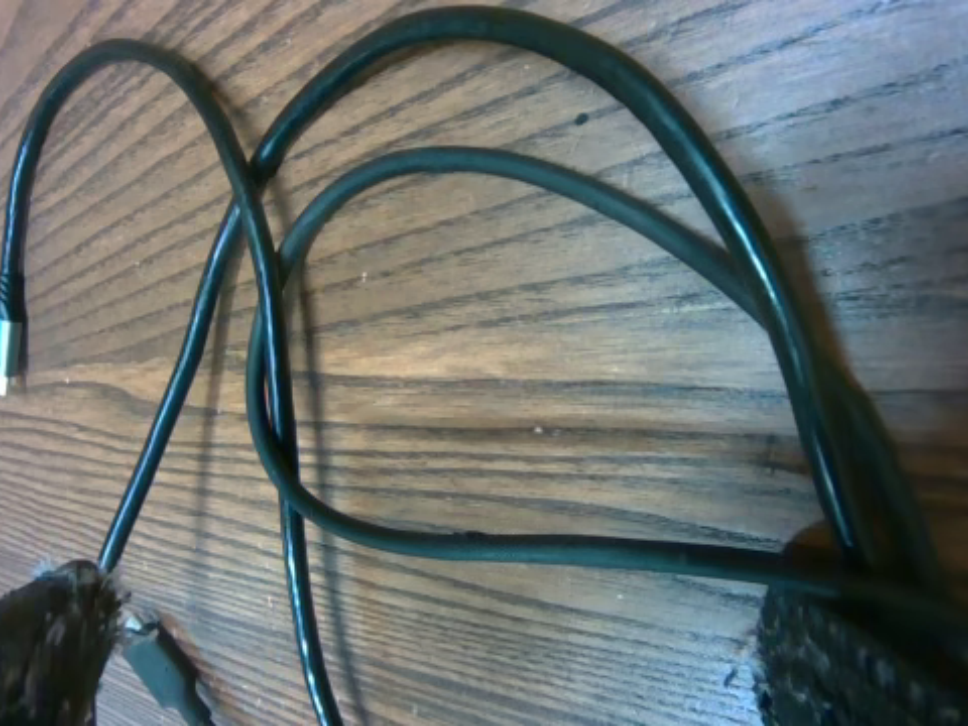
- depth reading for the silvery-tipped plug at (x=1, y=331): 21.7 cm
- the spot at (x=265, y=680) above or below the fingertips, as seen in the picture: below
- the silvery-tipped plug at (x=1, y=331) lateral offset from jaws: left: 15.0 cm
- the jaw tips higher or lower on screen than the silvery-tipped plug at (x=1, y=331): lower
